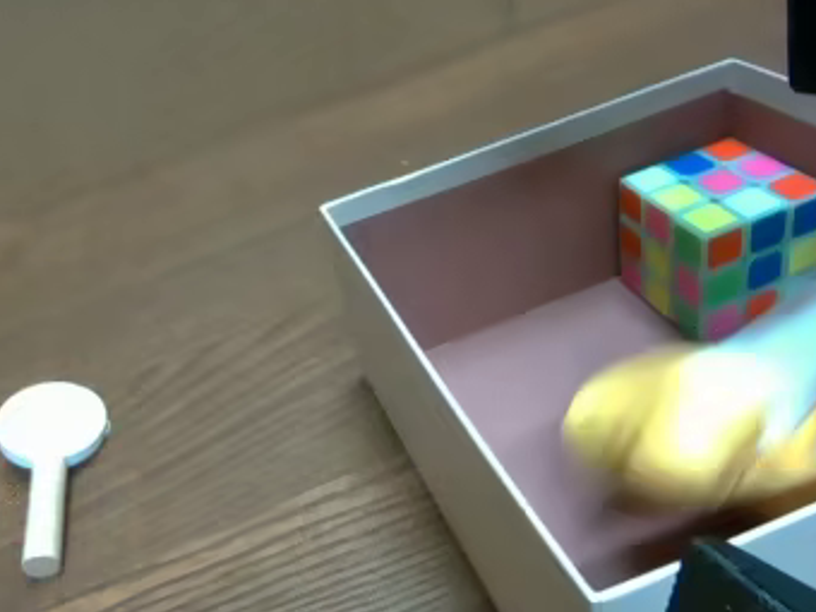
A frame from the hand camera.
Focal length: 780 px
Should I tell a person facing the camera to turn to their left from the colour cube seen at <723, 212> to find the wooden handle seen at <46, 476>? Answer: no
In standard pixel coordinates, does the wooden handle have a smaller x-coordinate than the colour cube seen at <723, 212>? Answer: yes
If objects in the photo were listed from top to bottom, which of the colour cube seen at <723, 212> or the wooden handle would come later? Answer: the wooden handle
